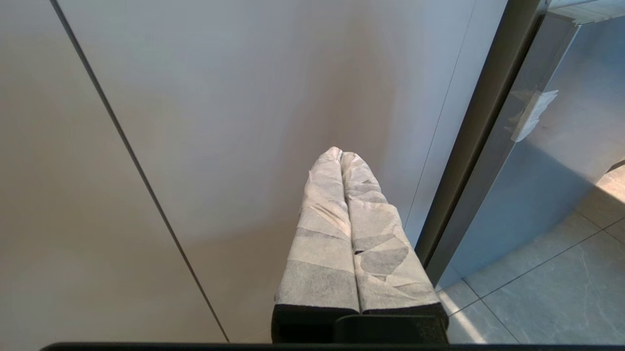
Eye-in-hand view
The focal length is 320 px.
**What depth does the camera see the point at (381,163) at? Tell me briefly.**
Roughly 55.3 centimeters from the viewpoint.

**What depth would a depth sensor at the camera report for the cabinet door @ (219,122)? Tell me briefly.**
36.1 centimeters or so.

**need distance the point at (178,22) to the point at (87,307)
Tell me briefly.**
Around 41.9 centimeters, point to point.

**Who is nearer to the camera, the point at (389,52) or the point at (563,87)? Answer in a sentence.**
The point at (389,52) is in front.

**Assess if the point at (87,307) is at a larger distance from the camera than the point at (178,22). Write 1 for yes and 0 for no.**
1

**From the camera's point of view, is the point at (416,231) more than 200 centimeters away? Write 1 for yes and 0 for no.**
0

**For this image, determine the depth of the point at (98,314). Answer in a sentence.**
It's 47.3 centimeters away.

